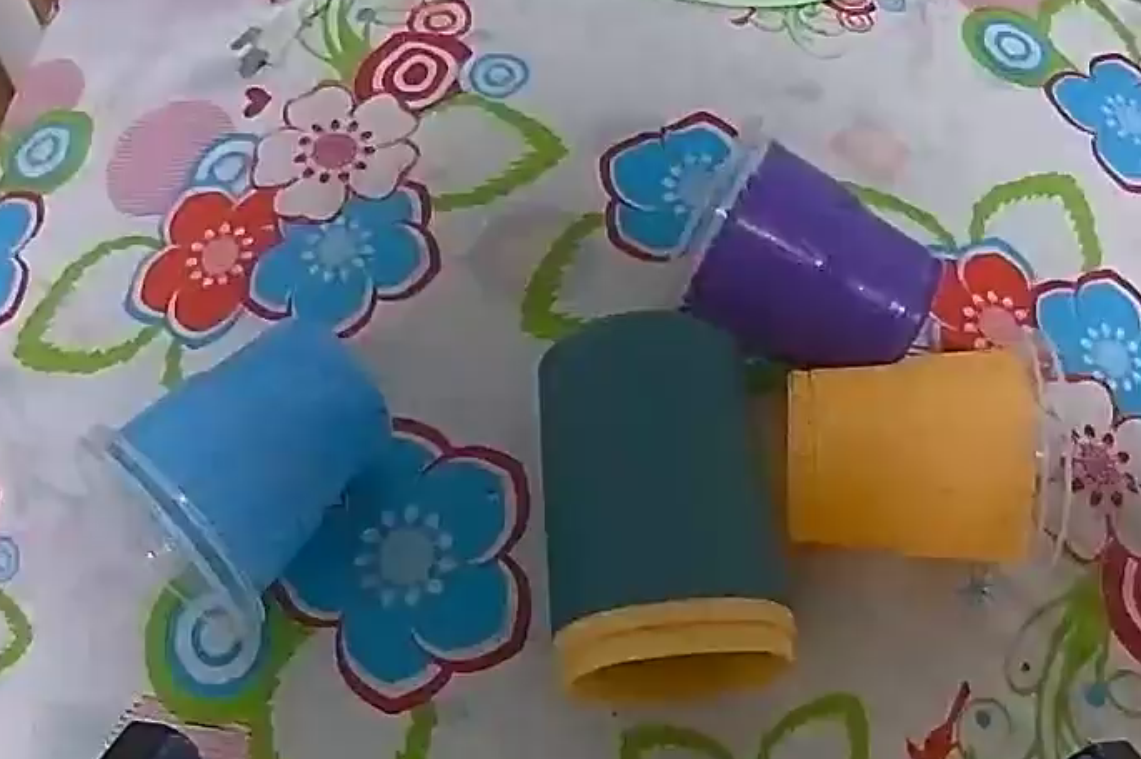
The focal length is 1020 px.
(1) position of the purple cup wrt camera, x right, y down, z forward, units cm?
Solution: (5.6, -5.3, 31.1)
